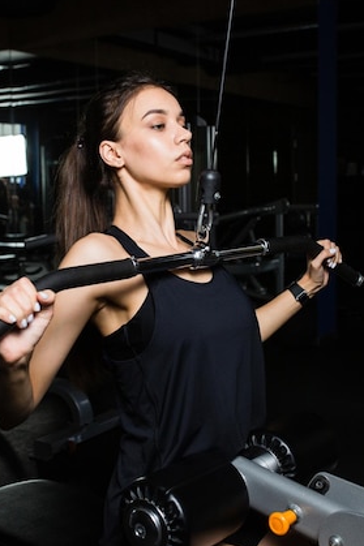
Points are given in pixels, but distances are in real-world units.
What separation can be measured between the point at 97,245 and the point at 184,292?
0.54ft

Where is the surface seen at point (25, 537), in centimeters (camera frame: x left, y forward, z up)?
(28, 132, -47)

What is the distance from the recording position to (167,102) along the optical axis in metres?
1.34

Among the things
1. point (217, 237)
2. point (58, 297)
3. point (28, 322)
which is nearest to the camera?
point (28, 322)

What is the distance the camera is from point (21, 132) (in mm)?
6445

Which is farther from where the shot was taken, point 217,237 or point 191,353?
point 217,237

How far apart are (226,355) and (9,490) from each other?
61 cm

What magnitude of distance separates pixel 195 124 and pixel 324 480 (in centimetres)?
474

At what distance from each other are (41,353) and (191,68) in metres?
5.25

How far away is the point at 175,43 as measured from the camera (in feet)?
20.0

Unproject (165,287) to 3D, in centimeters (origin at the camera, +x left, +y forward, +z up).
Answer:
(3, 124, -2)

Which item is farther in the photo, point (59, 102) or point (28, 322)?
point (59, 102)

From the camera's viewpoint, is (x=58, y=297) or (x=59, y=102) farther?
(x=59, y=102)

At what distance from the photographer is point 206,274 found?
1342 mm

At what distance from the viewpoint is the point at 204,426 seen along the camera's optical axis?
1.21 meters

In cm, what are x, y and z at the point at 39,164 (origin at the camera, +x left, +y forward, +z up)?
(125, 658, 95)

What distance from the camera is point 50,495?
1518 mm

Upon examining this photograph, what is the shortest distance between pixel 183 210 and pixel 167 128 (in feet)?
13.5

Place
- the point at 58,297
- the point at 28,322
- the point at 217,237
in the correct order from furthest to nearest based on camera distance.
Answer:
the point at 217,237 → the point at 58,297 → the point at 28,322

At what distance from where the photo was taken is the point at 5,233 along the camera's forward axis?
662cm

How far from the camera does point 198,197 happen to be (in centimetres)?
122

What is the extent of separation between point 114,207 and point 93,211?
4 cm

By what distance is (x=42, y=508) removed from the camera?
4.74 feet
